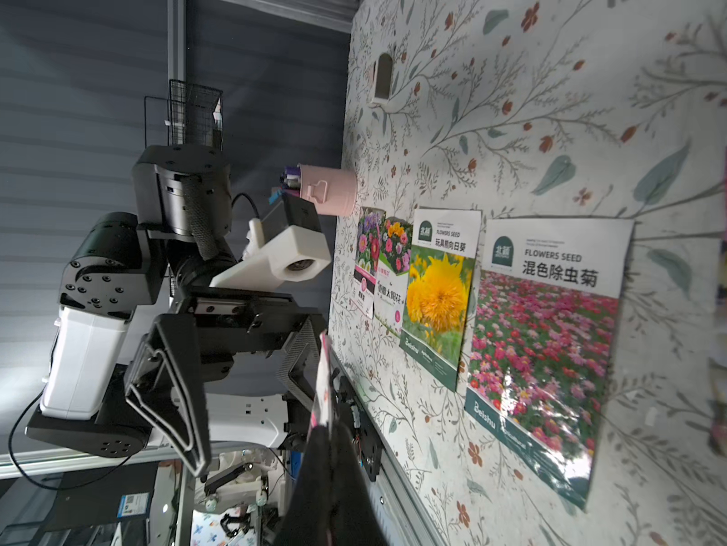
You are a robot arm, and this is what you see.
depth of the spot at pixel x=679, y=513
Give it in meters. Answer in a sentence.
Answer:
The estimated depth of the spot at pixel x=679, y=513 from the camera is 0.168 meters.
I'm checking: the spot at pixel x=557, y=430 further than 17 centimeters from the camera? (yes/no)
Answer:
yes
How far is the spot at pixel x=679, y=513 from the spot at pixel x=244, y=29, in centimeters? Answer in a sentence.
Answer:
Measured in 3D, the distance from the spot at pixel x=679, y=513 to the spot at pixel x=244, y=29 is 88.6 centimeters.
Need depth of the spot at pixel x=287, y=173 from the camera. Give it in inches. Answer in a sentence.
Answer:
Relative to the camera, the spot at pixel x=287, y=173 sits at a depth of 22.8 inches.
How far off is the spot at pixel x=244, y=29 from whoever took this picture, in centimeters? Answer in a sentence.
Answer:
The distance between the lens and the spot at pixel x=244, y=29 is 64.8 centimeters.
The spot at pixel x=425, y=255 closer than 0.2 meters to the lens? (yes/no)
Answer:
no
